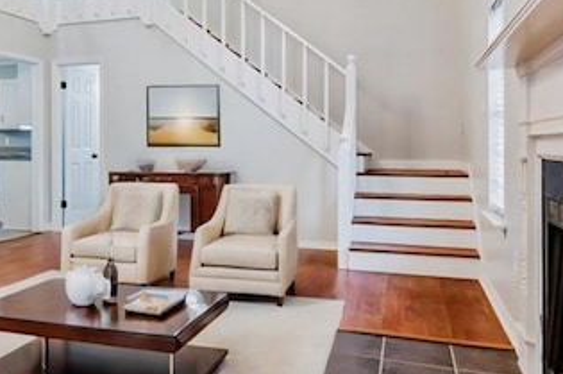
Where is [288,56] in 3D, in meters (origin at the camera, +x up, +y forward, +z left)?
(1.70, 6.83, -0.07)

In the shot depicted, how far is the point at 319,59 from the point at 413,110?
1314 mm

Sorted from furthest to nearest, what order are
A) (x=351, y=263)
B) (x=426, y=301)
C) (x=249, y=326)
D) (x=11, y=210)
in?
(x=11, y=210), (x=351, y=263), (x=426, y=301), (x=249, y=326)

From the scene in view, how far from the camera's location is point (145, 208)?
4.58m

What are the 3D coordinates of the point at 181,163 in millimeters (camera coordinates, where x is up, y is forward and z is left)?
(287, 6244, 1205)

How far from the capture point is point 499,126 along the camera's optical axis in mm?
4011

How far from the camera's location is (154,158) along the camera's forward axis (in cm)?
651

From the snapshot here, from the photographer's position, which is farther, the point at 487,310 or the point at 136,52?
the point at 136,52

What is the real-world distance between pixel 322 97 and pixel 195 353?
438cm

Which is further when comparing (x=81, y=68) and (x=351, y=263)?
(x=81, y=68)

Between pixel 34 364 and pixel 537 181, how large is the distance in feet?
8.75

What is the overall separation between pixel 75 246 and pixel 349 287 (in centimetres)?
224

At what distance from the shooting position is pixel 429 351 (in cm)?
327

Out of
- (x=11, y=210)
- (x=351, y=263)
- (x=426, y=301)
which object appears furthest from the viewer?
(x=11, y=210)

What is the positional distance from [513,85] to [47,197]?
19.3ft

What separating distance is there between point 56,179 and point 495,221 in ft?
17.7

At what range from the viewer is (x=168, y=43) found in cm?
631

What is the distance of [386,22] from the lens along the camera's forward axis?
6580 mm

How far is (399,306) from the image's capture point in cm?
405

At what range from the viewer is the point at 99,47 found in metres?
6.56

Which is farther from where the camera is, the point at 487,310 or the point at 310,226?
the point at 310,226

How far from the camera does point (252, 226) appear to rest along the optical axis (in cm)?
442

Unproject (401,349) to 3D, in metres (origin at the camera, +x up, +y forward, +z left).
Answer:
(-0.93, 3.28, -0.67)
